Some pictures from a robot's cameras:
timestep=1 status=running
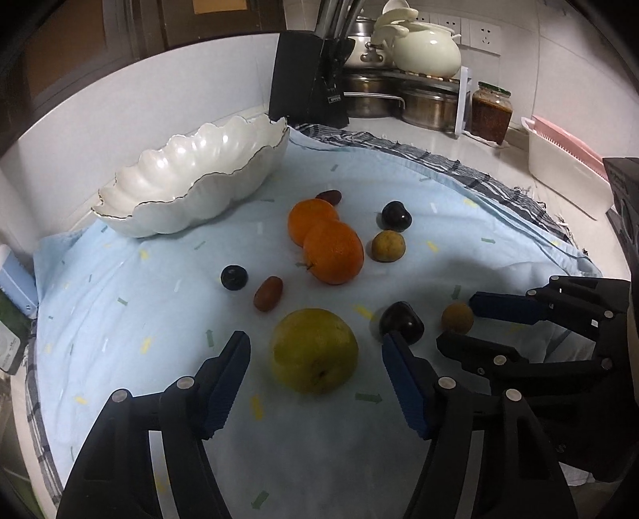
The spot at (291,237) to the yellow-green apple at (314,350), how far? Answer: 11.7 centimeters
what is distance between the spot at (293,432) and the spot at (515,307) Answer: 15.5 centimeters
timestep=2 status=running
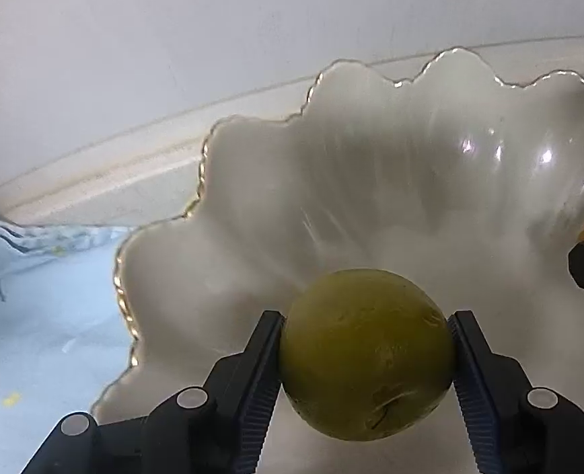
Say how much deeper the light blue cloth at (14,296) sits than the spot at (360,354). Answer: 11.9 centimeters
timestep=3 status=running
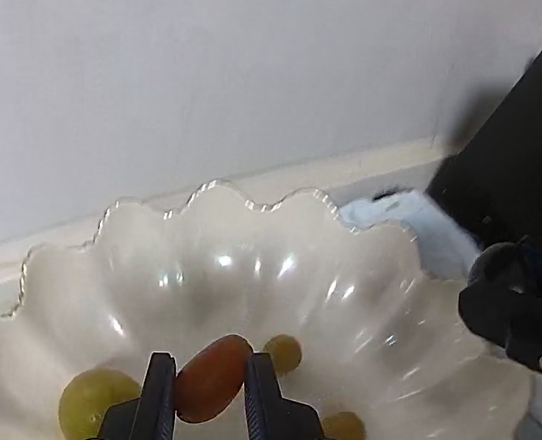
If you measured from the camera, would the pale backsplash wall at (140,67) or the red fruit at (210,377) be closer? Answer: the red fruit
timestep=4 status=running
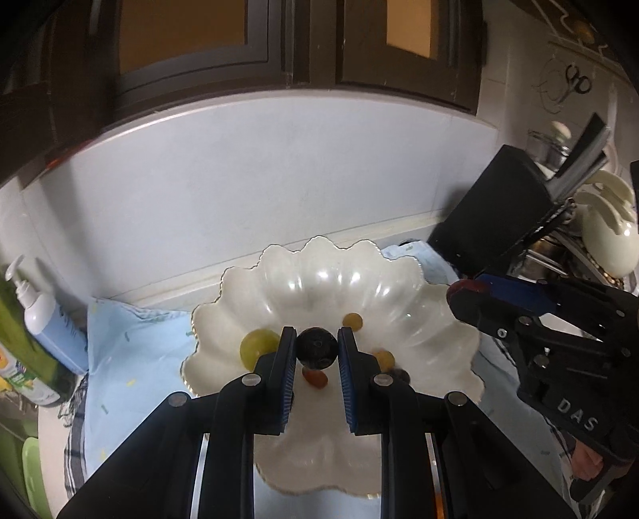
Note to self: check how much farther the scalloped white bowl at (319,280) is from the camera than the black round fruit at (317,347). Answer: 19.5 centimeters
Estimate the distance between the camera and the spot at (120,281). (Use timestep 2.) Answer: 13.4 centimeters
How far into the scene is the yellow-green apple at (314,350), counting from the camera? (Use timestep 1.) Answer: 11.0 centimeters
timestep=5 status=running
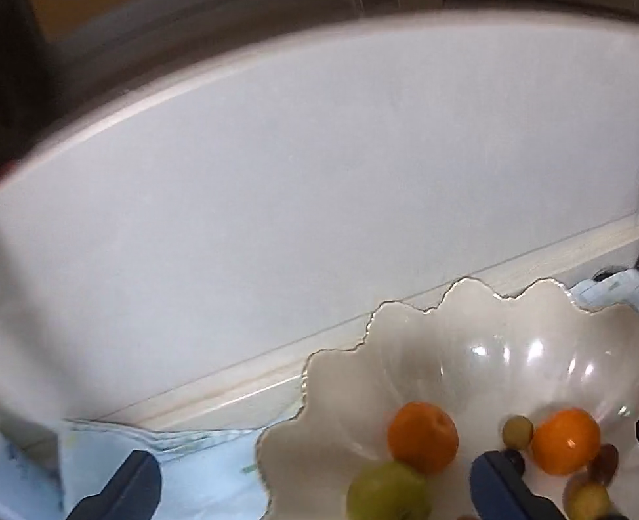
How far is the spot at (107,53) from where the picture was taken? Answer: 27.5 centimeters
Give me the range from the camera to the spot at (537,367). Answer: 24.4 centimeters
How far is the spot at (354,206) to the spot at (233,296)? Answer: 9.4 centimeters
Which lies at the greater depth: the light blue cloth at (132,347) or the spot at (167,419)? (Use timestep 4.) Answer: the light blue cloth at (132,347)
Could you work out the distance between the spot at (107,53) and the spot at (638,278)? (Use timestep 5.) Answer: 48.5 centimeters
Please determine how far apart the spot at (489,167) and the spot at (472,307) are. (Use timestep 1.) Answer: 32.7 centimeters
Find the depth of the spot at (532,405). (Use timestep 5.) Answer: 23.5 centimeters
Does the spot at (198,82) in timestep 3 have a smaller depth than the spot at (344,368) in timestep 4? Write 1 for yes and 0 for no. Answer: 0
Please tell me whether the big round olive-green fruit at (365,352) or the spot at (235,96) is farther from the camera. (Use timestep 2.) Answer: the spot at (235,96)
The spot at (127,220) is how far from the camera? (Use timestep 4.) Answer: 20.1 centimeters
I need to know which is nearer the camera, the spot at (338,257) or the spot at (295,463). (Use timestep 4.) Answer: the spot at (295,463)
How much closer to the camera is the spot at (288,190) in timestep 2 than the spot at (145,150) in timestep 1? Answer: 12.7 centimeters
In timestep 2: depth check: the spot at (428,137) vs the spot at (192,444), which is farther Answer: the spot at (428,137)
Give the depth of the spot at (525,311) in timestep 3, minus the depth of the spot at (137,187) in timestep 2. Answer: -9.7 centimeters
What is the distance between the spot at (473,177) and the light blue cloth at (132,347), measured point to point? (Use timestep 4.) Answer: 64.8 centimeters
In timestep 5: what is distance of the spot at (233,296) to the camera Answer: 25.2 centimeters
